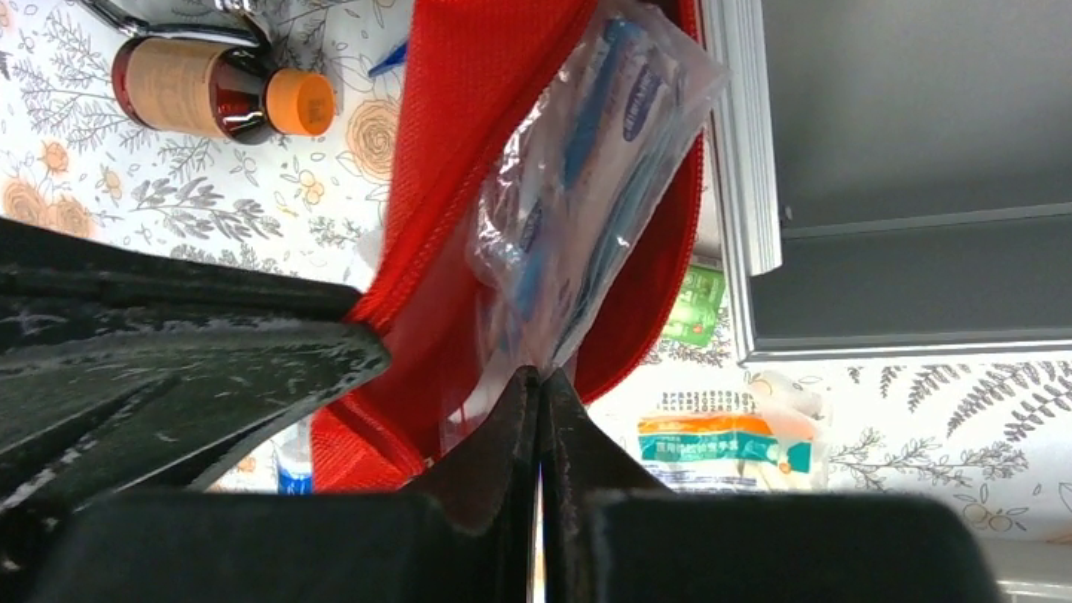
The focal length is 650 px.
To pick up the orange cap near column 299, row 100, how wide is it across in m? -> 0.030 metres
What is the distance between the camera and the green packet near column 693, row 315 in m? -> 0.271 metres
